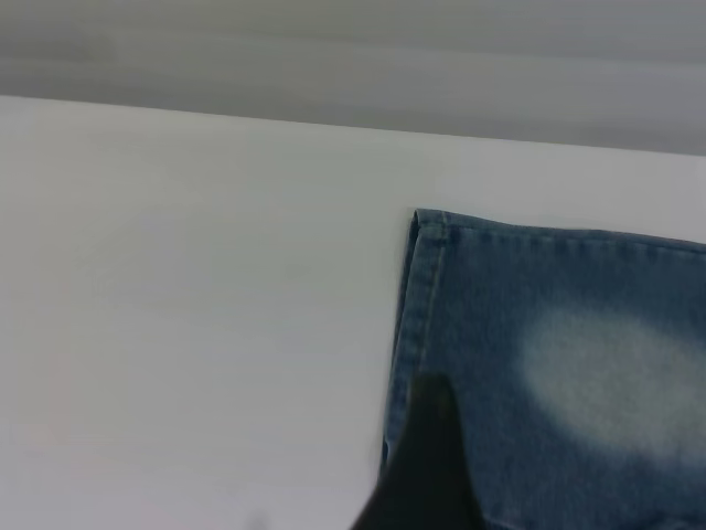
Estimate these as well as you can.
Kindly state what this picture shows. The picture shows part of a blue denim item with a faded patch lying on a white surface, with a dark blurred shape in front of it.
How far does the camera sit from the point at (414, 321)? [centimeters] The camera is 43.4 cm from the point at (414, 321).
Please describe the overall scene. A piece of dark blue denim with stitched edges and a pale faded patch lies on a plain white surface, extending out of view at the right. A blurred dark shape, probably part of the gripper, reaches in from the bottom edge. A grey band runs across the top of the view.
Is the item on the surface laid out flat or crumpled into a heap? Laid out flat
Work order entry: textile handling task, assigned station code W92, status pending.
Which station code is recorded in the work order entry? The recorded station code is W92.
